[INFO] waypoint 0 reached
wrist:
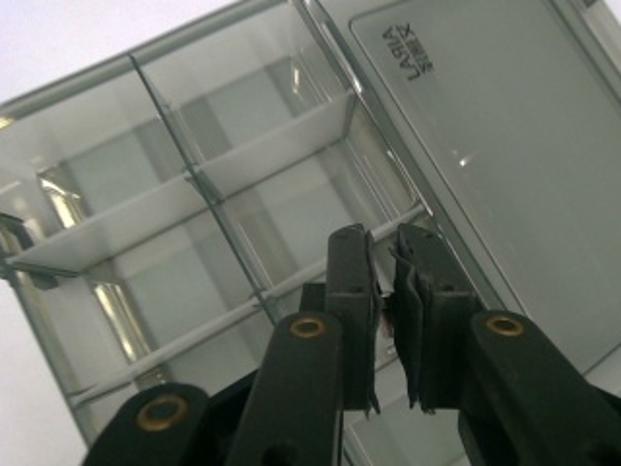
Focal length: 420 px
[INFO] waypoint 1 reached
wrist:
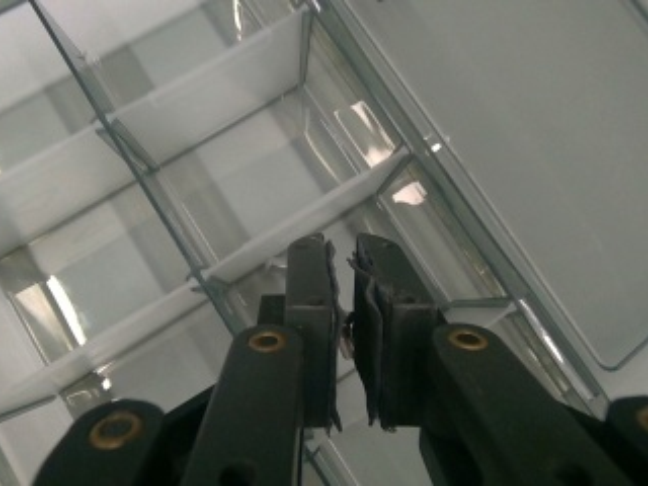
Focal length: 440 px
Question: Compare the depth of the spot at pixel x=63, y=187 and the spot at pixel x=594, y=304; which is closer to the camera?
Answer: The spot at pixel x=63, y=187

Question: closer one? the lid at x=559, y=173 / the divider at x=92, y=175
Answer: The divider

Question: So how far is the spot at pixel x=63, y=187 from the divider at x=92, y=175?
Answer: 0.3 inches

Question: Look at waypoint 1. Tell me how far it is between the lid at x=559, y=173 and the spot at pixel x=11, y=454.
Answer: 8.1 inches

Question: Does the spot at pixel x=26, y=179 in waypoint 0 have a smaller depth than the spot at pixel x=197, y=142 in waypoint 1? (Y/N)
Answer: N

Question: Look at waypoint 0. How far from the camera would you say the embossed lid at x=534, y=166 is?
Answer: 7.2 inches

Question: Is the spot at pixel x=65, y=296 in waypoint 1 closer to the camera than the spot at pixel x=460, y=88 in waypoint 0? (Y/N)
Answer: Y

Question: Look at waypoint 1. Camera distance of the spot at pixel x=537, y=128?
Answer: 6.3 inches

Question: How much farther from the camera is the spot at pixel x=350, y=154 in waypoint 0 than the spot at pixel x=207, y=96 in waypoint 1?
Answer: 2.4 inches

